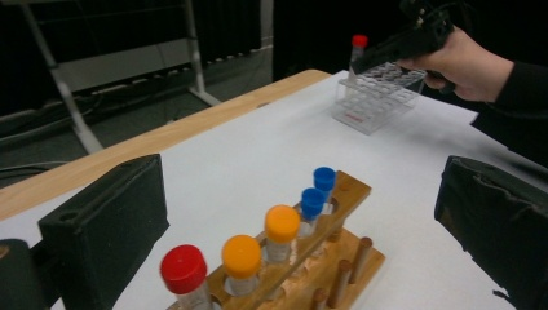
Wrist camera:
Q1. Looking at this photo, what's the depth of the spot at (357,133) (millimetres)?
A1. 473

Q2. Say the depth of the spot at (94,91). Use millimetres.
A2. 1879

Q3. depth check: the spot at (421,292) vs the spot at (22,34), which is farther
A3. spot at (22,34)

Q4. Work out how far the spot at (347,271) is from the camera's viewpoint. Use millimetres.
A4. 198

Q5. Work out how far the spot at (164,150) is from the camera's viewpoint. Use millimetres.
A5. 427

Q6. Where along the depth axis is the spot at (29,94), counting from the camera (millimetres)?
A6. 1695

